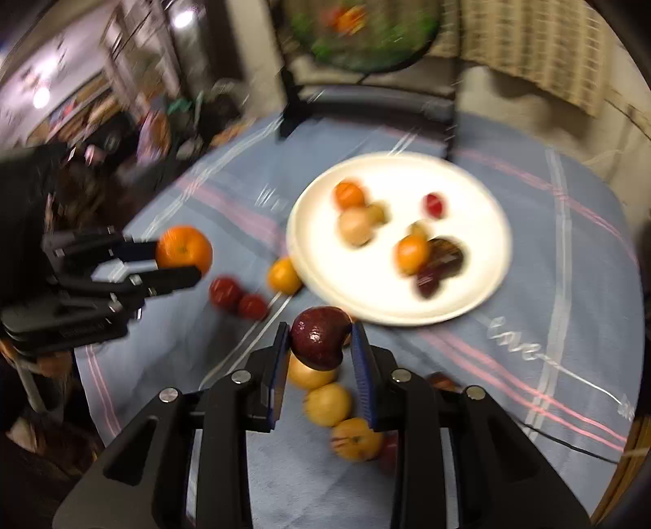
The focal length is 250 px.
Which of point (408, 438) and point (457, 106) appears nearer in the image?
point (408, 438)

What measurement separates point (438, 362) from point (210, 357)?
235 mm

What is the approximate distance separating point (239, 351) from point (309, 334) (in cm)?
16.7

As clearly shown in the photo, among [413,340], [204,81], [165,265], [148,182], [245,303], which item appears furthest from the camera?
[148,182]

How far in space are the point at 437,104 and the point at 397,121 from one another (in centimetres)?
20.5

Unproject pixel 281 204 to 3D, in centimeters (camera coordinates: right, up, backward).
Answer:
(-5.9, 8.8, -34.6)

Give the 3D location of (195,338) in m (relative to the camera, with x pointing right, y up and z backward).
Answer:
(-0.148, -0.086, -0.258)

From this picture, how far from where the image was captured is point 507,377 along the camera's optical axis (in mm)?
174

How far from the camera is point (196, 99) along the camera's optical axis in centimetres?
131.9

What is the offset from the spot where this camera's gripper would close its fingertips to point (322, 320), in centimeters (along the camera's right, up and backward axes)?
(-0.1, 1.1, 1.5)

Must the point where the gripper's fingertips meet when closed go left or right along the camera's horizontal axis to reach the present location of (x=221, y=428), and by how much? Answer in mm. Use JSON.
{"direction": "left", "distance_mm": 28}

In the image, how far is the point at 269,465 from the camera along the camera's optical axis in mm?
173

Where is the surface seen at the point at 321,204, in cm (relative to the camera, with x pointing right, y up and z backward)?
(-0.1, 8.0, -32.2)

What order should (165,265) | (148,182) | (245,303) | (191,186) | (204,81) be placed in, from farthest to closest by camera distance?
(148,182) > (204,81) > (191,186) > (245,303) > (165,265)

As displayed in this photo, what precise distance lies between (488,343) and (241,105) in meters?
1.27

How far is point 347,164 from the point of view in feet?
1.10

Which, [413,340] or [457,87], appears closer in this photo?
[413,340]

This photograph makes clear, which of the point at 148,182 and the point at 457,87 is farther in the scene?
the point at 148,182

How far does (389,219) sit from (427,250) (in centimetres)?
8.1

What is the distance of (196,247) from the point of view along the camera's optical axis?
16.1 centimetres

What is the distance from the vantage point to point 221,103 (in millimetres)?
1261

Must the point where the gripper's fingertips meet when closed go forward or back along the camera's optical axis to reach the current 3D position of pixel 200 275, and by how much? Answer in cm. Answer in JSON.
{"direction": "forward", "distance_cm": 3.0}

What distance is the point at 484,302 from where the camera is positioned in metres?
0.22

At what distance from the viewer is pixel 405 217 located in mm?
298

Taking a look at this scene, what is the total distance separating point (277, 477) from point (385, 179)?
0.38 m

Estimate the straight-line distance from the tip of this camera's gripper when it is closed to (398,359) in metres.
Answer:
0.12

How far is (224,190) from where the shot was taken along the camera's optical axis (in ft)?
1.31
